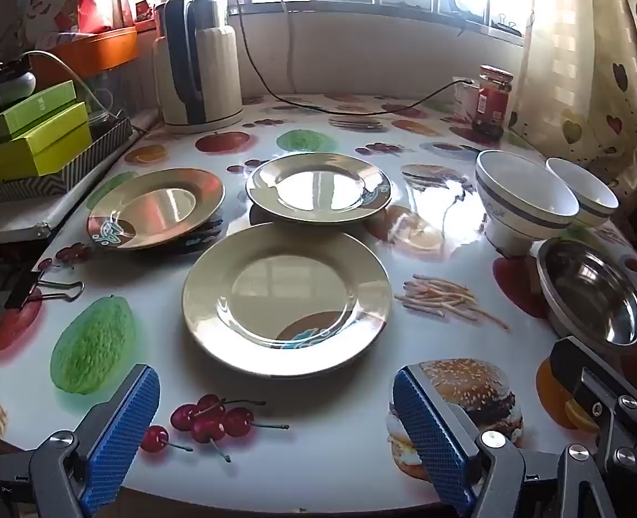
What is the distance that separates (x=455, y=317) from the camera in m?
0.24

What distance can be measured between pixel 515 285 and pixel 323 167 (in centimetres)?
24.2

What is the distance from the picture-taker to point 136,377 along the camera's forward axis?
0.09 metres

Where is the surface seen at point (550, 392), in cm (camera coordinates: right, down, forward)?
(17.0, 9.0, 18.6)

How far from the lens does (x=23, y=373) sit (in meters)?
0.17

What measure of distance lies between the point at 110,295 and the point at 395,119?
55.4 centimetres

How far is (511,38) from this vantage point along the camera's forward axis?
2.027 feet

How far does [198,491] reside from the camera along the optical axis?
139 millimetres

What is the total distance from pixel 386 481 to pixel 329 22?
2.584 feet

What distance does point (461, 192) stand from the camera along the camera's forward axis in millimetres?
383

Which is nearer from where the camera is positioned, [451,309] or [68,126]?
[451,309]

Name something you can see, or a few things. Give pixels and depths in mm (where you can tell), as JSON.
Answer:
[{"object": "electric kettle", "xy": [199, 64]}, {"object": "red jar", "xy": [493, 99], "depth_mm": 510}, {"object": "smaller white bowl", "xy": [582, 191]}, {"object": "steel bowl", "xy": [593, 293]}]

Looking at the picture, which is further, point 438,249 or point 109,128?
point 109,128

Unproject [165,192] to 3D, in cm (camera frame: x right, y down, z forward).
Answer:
(-16.8, -7.6, 34.5)

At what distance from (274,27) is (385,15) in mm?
249

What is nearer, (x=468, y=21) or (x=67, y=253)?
(x=67, y=253)

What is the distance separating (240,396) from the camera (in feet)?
0.61

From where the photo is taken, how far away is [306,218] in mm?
293
